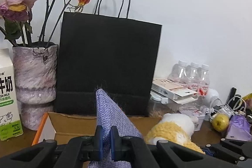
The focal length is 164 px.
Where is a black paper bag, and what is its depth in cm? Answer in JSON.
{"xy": [108, 66], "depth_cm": 40.6}
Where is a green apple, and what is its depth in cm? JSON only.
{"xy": [220, 122], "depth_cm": 49.3}
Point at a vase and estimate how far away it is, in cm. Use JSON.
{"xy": [35, 84], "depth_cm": 36.8}
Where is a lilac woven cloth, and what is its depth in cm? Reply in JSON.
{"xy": [112, 119], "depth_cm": 16.3}
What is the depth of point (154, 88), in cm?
49.5
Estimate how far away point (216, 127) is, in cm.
50.7
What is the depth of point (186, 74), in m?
0.58
